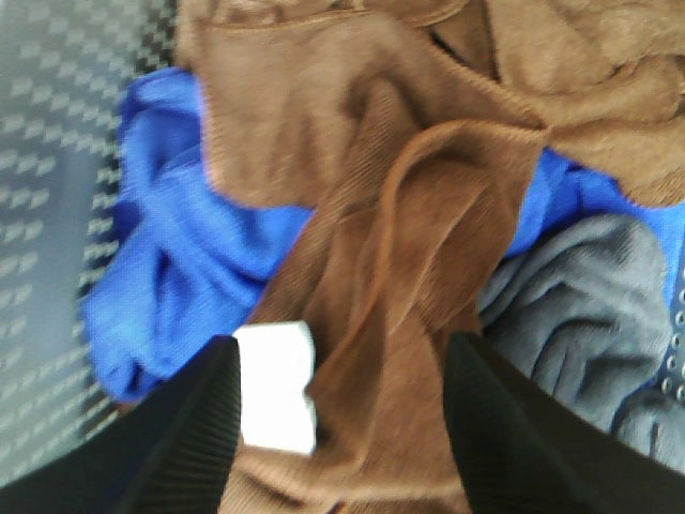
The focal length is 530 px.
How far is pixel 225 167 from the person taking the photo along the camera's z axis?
0.191 meters

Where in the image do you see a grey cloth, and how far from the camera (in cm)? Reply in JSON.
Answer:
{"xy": [583, 301], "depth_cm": 21.9}

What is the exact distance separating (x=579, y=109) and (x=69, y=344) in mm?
214

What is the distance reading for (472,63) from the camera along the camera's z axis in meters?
0.223

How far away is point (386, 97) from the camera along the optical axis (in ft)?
0.629

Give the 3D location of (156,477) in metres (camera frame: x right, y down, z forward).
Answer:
(-0.024, 0.032, 0.071)

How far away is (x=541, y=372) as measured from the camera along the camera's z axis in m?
0.207

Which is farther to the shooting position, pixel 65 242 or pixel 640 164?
pixel 640 164

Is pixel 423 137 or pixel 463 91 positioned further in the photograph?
pixel 463 91

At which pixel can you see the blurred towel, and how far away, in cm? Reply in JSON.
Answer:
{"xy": [396, 301], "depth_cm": 17.3}

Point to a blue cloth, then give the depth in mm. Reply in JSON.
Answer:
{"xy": [172, 278], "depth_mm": 212}

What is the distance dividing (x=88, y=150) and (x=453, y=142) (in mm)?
130

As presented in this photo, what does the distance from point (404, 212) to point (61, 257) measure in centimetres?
12.0

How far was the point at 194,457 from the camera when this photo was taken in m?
0.089

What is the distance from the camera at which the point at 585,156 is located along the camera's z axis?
212mm

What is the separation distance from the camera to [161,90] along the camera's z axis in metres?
0.212

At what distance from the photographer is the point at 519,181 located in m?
0.197

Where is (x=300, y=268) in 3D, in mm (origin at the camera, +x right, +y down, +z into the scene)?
(-14, 12, 180)

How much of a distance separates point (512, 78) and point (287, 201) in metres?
0.100

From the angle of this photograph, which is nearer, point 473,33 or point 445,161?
point 445,161
